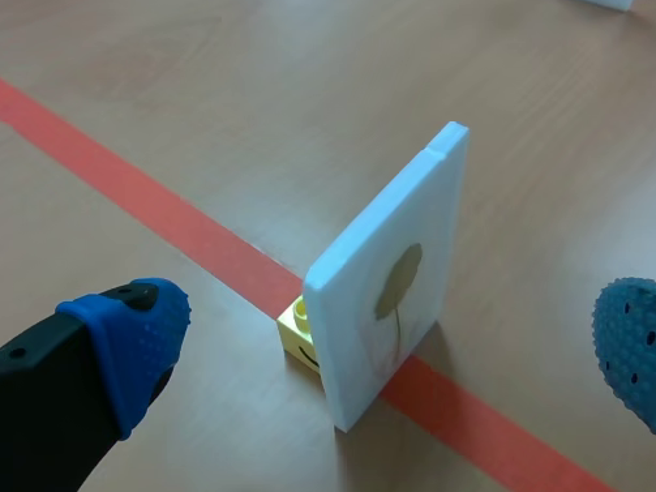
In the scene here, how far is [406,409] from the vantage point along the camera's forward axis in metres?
0.16

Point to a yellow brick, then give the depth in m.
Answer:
(298, 330), 0.157 m

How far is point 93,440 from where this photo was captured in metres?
0.09

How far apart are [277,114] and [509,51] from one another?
135 millimetres

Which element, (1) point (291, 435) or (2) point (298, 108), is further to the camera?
(2) point (298, 108)

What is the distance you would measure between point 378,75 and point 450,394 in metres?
0.17

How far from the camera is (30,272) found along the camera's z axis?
0.20m

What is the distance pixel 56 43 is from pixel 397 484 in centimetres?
28.8

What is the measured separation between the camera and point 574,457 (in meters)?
0.15

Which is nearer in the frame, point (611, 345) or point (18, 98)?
point (611, 345)

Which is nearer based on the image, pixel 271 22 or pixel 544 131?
pixel 544 131

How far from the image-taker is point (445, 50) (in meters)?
0.28

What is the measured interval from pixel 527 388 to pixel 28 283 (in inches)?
7.18

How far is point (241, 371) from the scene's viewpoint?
0.555 ft

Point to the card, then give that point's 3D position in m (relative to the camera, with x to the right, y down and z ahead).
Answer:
(387, 281), at (0.014, 0.008, 0.121)

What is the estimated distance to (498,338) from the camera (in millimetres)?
174

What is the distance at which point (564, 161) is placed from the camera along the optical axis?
228 millimetres

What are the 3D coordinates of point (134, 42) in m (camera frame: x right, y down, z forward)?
(-0.105, -0.111, 0.292)

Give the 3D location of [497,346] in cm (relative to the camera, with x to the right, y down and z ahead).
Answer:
(5.8, 3.5, 17.2)
